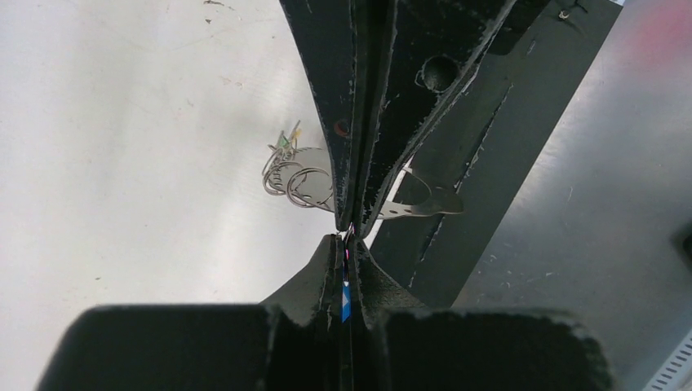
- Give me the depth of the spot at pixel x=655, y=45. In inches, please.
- ~14.0 in
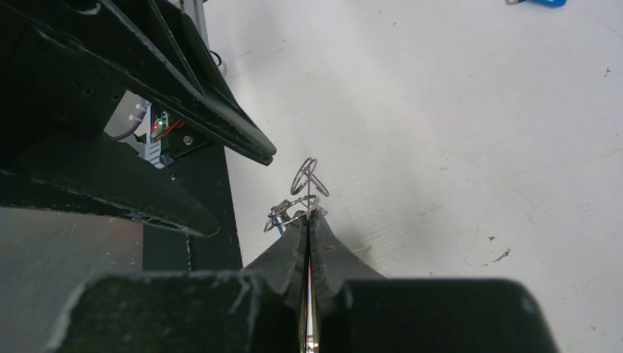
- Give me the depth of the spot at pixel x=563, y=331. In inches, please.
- ~8.8 in
